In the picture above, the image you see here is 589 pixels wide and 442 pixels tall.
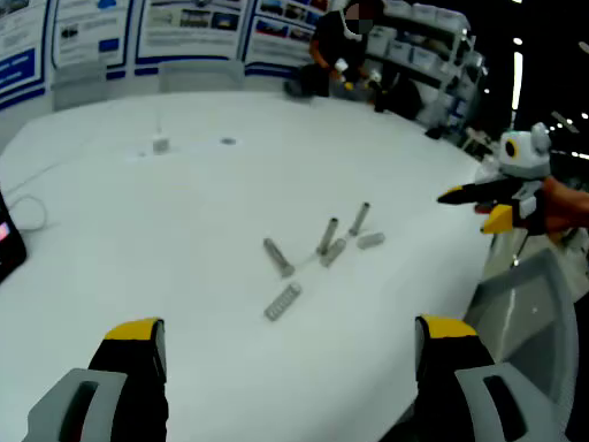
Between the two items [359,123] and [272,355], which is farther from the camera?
[359,123]

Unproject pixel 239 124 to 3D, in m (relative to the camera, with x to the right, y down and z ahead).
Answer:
(-0.158, -0.279, 0.660)

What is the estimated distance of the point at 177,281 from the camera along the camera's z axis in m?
0.247

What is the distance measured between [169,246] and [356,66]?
64.24 inches

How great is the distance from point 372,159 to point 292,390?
2.099ft

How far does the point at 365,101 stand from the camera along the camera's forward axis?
1.664 meters

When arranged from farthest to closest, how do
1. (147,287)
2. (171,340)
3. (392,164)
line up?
(392,164)
(147,287)
(171,340)

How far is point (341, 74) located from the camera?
51.60 inches

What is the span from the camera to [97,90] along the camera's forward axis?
1109 mm

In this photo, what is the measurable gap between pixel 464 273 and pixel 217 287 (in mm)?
417

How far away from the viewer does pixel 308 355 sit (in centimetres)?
22.0

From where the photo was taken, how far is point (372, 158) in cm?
68.7

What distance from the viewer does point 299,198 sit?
0.430 m

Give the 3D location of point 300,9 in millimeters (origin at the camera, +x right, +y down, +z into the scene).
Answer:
(88, -2163, 1820)

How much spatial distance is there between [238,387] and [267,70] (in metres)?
2.617

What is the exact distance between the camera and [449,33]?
1.487 meters

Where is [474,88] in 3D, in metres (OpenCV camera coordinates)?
(2.469, -1.739, 2.265)

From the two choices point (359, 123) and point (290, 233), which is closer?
point (290, 233)

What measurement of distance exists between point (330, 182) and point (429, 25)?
2458 millimetres

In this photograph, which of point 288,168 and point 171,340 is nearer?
point 171,340

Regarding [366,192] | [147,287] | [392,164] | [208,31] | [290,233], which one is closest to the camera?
[147,287]

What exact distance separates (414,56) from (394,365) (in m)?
2.753

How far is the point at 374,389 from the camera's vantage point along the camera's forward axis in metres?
0.198
